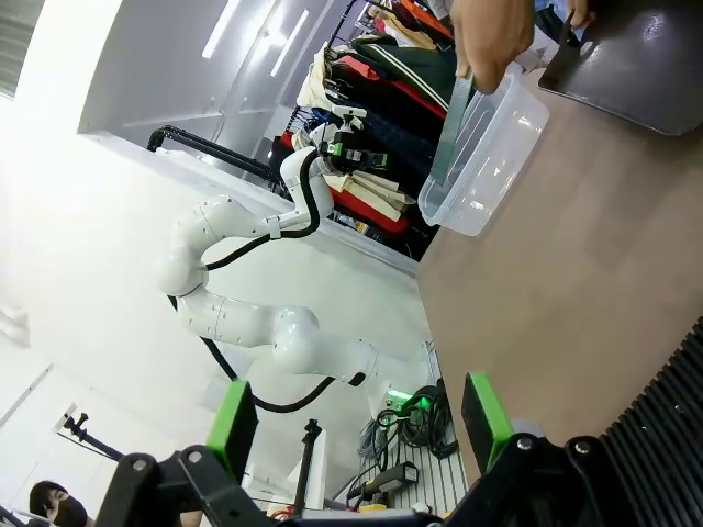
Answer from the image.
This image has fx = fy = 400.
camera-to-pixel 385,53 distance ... 1.6 m.
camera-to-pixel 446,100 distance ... 1.6 m.
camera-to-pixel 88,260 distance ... 2.0 m.
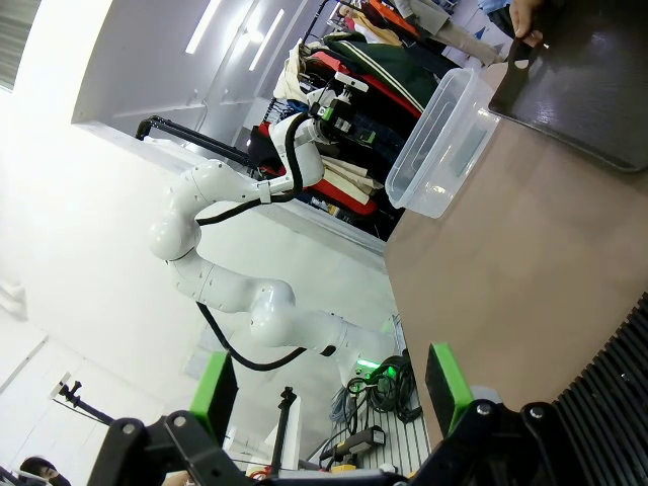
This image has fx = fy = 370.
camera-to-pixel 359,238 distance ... 2.3 m.
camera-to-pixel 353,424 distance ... 0.9 m.
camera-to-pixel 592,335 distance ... 0.3 m.
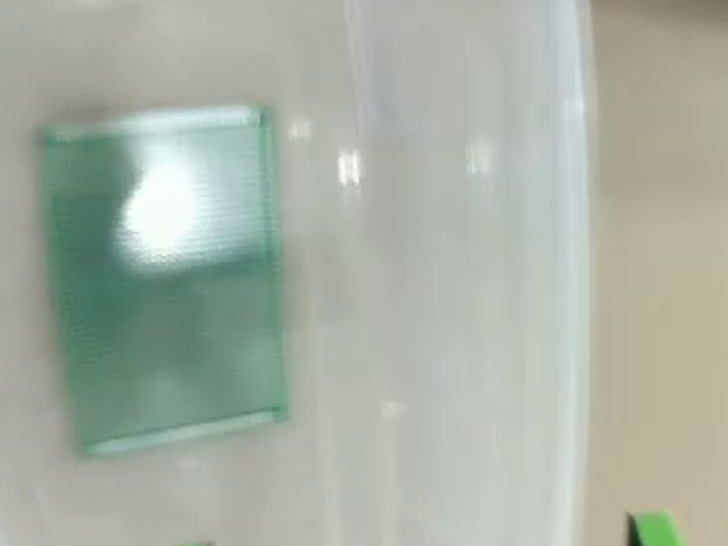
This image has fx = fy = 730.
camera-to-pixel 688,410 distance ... 0.4 m.
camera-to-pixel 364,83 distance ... 0.3 m.
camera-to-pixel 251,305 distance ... 0.3 m.
